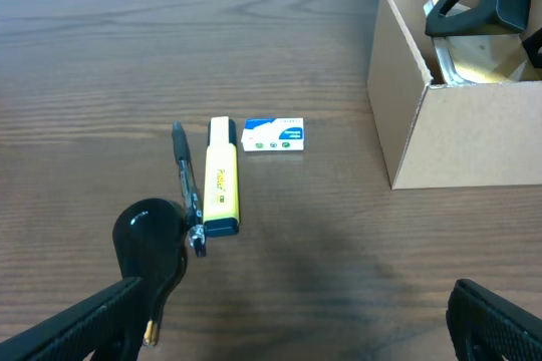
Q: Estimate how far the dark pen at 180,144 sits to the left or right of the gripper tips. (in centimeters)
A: left 10
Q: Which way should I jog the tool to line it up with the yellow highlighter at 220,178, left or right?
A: left
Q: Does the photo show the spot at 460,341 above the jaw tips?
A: no
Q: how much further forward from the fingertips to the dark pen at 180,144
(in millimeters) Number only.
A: 197
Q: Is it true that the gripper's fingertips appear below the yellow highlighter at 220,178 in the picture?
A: yes
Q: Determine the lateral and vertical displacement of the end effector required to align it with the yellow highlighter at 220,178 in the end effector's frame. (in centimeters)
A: left 6, down 4
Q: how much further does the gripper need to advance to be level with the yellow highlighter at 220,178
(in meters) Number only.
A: 0.15
